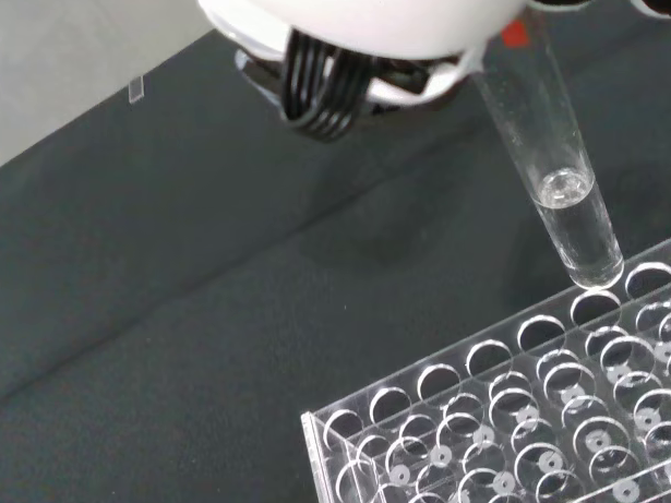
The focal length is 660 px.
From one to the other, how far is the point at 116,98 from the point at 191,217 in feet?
0.804

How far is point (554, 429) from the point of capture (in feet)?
1.028

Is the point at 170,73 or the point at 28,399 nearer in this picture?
the point at 28,399

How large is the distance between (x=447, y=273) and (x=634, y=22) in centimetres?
21.3

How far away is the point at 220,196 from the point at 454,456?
0.296m

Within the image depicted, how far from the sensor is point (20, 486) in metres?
0.464

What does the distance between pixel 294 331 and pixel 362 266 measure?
0.199 ft

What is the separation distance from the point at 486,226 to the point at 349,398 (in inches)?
6.24

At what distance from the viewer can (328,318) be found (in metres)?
0.421

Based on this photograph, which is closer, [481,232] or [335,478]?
[335,478]

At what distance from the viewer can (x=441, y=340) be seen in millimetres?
377

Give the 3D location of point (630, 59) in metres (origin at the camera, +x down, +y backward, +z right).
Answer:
(-0.122, -0.425, 0.186)

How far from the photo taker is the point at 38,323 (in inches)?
21.87

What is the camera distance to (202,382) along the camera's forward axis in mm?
440

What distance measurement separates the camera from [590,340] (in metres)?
0.325

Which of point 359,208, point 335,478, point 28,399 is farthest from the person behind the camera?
point 28,399

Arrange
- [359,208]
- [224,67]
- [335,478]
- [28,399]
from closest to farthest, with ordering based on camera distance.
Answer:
[335,478] < [359,208] < [28,399] < [224,67]

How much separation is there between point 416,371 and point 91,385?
0.953ft

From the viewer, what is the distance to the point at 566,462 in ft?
0.996

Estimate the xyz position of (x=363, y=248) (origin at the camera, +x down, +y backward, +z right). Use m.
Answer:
(-0.002, -0.439, 0.019)

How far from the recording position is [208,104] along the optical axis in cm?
62.2

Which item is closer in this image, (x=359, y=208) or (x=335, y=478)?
(x=335, y=478)

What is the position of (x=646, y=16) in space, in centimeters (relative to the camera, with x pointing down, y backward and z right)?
(-15.3, -43.8, 20.3)
